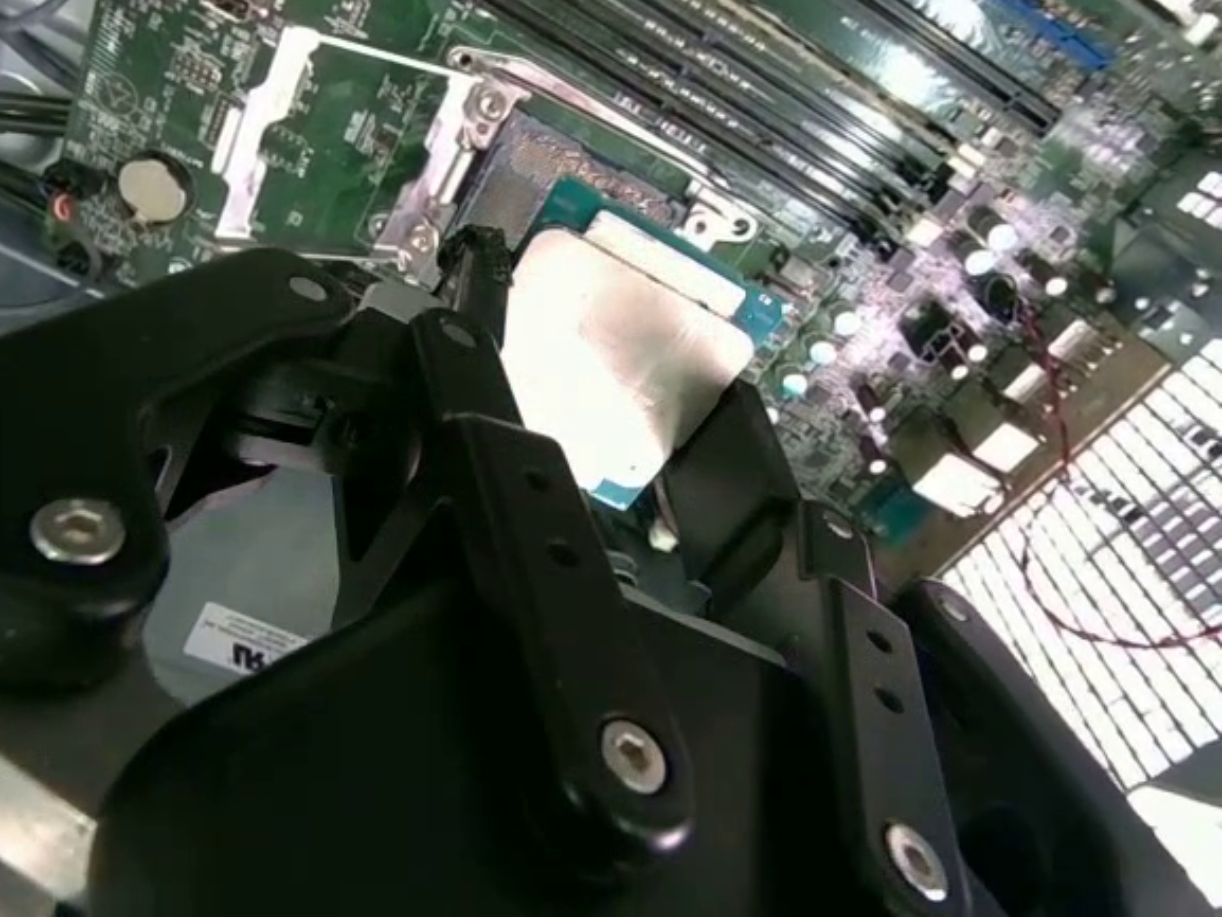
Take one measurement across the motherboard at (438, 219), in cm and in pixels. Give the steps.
True span: about 32.2 cm
Opposite edges: (68, 219), (1119, 219)
Span in the image = 1119 - 68 = 1051 px
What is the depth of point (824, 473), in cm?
30.4
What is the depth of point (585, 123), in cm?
24.0
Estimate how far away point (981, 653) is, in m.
0.105
